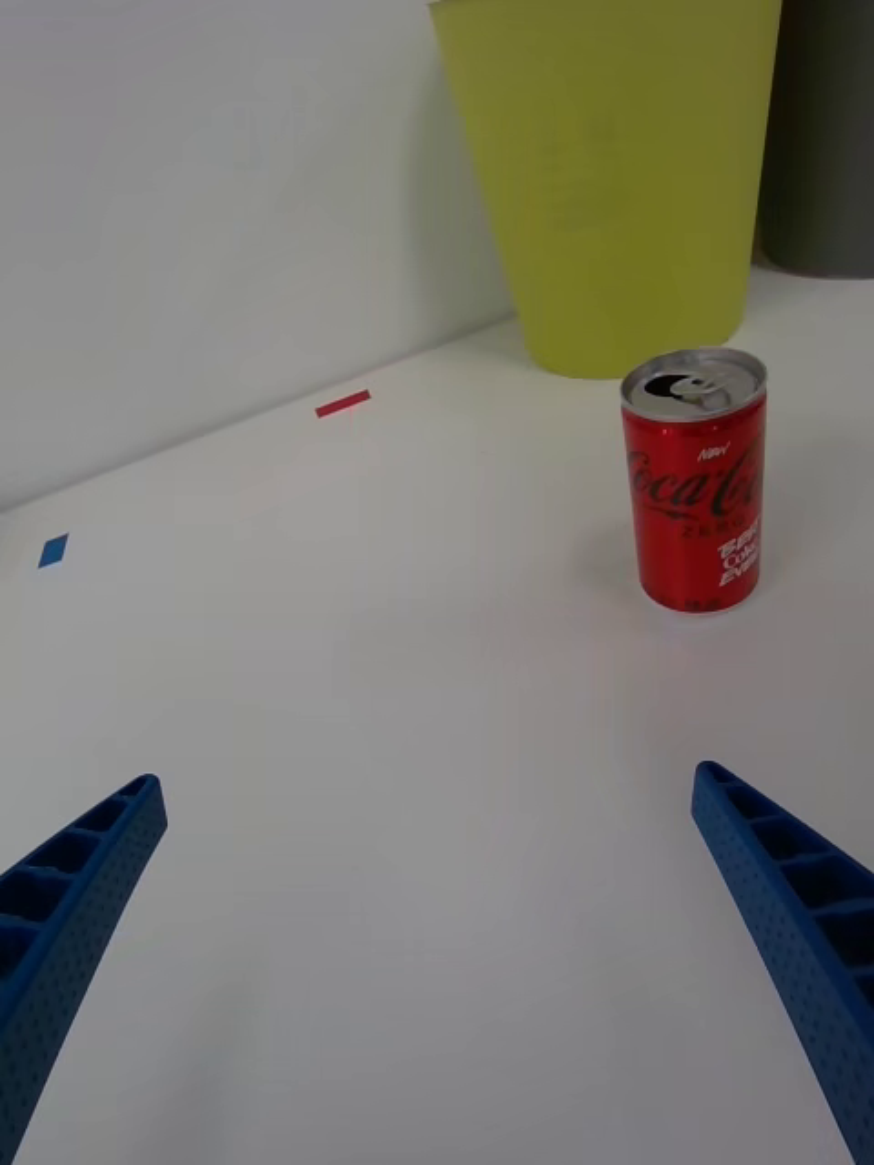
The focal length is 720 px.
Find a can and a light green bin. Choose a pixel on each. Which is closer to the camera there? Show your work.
Can: pixel (696, 485), depth ≈ 26.6 cm
Light green bin: pixel (610, 184), depth ≈ 40.0 cm
Comparison: 26.6 < 40.0
Closer to the camera: can
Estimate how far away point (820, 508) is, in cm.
34.3
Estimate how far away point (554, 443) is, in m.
0.450
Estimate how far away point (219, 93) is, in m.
0.473
